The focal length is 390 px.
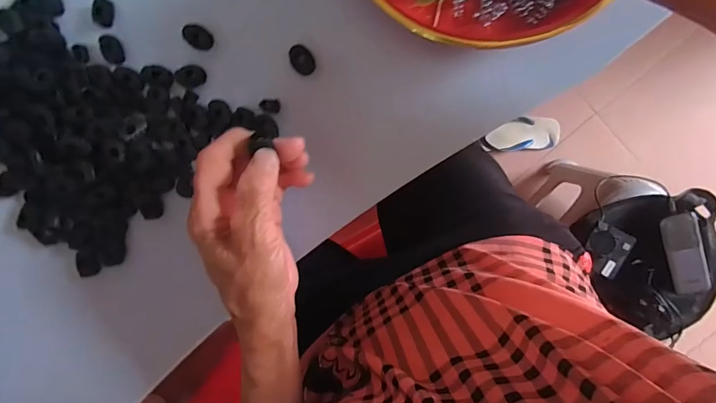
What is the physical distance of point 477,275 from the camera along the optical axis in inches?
14.26

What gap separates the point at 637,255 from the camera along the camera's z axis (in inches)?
25.87

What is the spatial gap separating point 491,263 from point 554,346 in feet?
0.504

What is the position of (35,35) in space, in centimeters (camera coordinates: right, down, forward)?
(-25.0, -12.8, 30.1)

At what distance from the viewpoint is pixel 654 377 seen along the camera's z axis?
20.9 centimetres

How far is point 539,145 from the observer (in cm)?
96.8

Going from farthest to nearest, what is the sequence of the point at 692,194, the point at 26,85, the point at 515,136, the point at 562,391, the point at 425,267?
the point at 515,136 → the point at 692,194 → the point at 425,267 → the point at 26,85 → the point at 562,391

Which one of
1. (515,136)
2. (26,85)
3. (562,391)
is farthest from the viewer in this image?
(515,136)

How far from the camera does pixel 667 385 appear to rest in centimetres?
20.2

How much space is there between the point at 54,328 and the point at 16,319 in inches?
1.94

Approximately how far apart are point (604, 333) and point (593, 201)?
20.38 inches

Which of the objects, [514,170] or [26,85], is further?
[514,170]

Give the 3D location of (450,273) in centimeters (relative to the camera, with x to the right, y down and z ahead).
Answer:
(9.1, 7.1, 38.3)

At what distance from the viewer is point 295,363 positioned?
288 mm

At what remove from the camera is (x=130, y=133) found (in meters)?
0.296

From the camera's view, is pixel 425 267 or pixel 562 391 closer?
pixel 562 391

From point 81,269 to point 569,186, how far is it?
86.1cm

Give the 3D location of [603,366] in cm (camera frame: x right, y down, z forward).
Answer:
(13.2, 8.9, 20.9)

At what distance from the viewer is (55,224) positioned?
30.5cm

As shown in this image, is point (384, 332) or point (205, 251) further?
point (384, 332)

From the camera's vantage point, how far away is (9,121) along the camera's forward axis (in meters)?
0.298

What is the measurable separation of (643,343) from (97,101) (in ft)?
1.328

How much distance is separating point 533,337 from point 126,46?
0.364 meters
